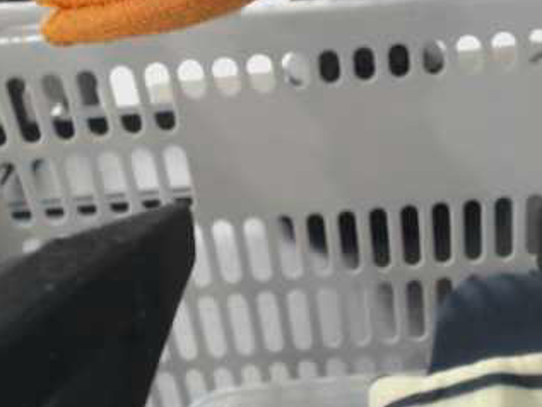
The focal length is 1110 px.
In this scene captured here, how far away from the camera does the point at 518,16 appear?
459mm

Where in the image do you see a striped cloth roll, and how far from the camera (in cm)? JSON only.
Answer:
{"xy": [488, 402], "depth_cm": 37.8}

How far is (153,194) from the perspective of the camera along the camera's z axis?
0.531m

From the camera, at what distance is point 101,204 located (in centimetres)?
51.7

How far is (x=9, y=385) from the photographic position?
0.357 ft

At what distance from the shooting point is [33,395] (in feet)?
0.390

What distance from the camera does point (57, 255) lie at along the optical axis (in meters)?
0.126

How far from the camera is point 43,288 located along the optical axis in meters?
0.115

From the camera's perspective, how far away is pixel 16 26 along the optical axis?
468 mm
